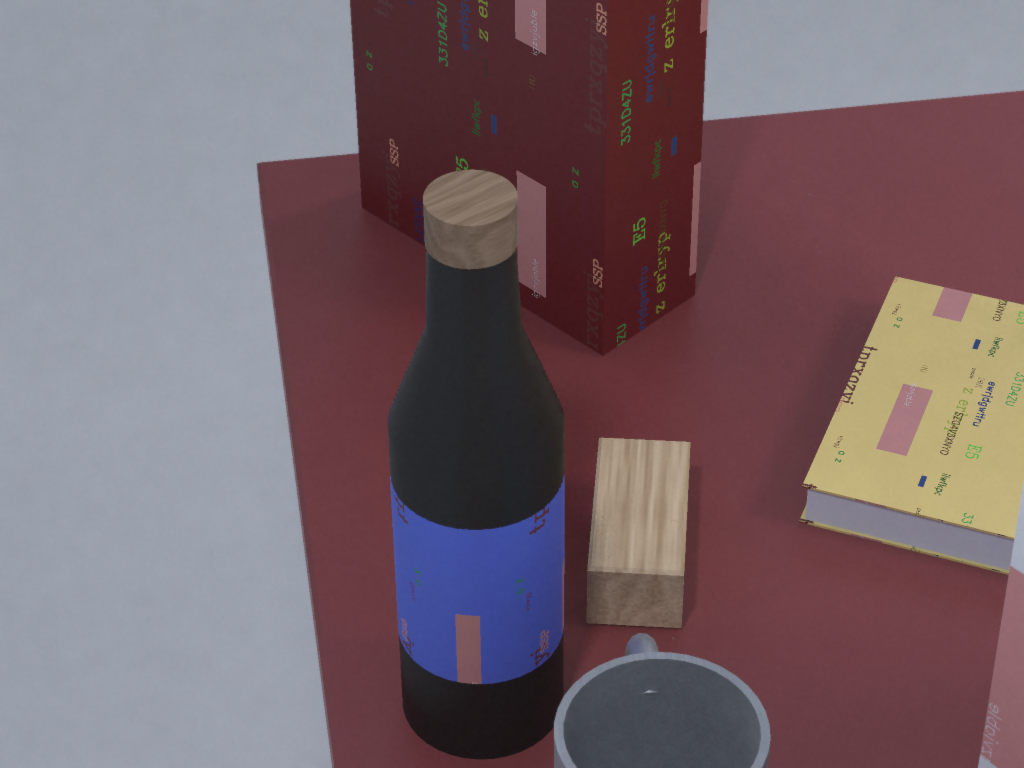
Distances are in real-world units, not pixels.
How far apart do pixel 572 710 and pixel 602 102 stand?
0.968ft

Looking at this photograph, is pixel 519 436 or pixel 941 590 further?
pixel 941 590

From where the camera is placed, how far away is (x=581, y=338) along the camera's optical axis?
1.128 metres

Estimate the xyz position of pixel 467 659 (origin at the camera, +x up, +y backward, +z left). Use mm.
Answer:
(-97, -916, 16)

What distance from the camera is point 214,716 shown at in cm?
202.1

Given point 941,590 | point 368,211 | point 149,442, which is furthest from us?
point 149,442

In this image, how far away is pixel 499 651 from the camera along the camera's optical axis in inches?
35.99

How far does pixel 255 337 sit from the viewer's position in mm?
2374

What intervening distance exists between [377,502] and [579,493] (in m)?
0.082

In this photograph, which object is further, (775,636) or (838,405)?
(838,405)

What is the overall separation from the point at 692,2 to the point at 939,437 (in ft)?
0.660

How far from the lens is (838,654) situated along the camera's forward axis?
988 mm

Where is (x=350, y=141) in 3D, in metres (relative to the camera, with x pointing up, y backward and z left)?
(0.242, -2.608, 0.161)

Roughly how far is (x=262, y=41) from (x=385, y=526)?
1769 millimetres

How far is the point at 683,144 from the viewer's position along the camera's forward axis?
3.581ft

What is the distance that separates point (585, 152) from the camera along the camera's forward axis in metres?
1.063

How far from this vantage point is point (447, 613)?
90.3 centimetres
